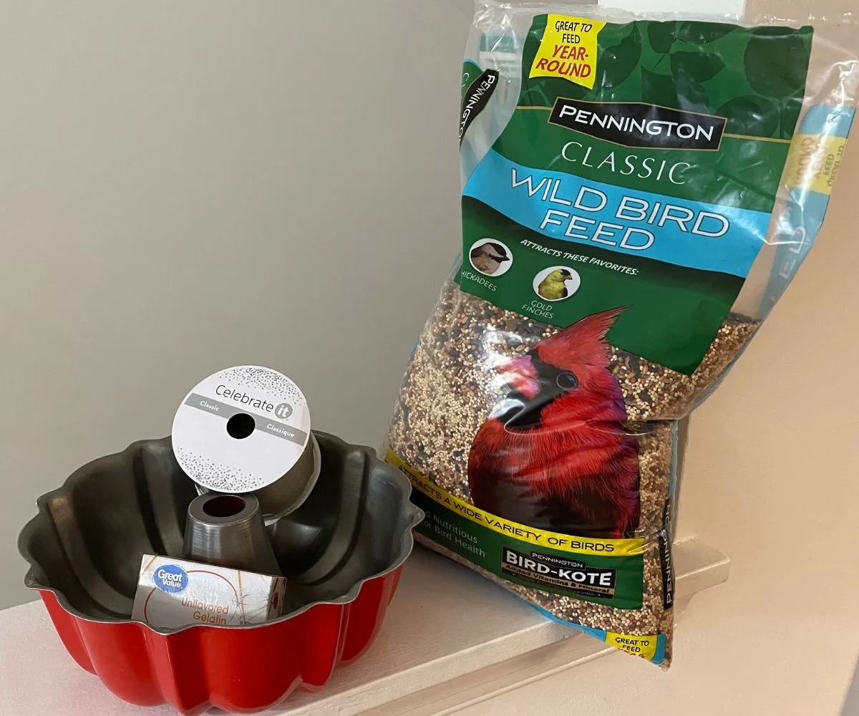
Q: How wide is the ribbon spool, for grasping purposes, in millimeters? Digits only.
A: 86
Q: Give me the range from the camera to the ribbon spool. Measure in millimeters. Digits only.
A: 699
